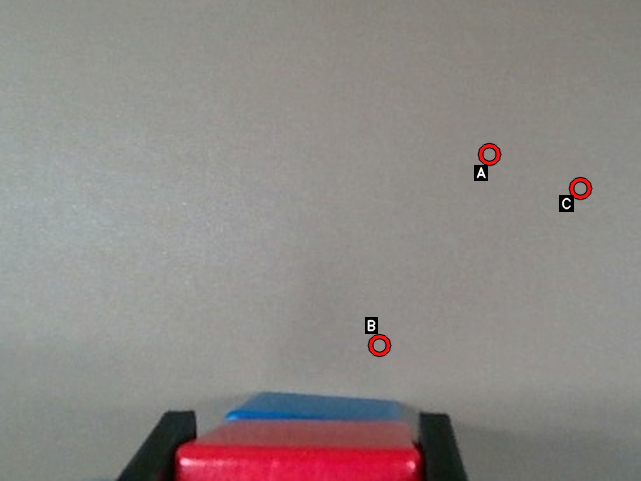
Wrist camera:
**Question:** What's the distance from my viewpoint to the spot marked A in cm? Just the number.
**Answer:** 23.5

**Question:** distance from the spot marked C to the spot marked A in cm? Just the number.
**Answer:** 3.3

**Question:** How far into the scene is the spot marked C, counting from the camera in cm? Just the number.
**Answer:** 23.0

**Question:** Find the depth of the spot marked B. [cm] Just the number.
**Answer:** 23.2

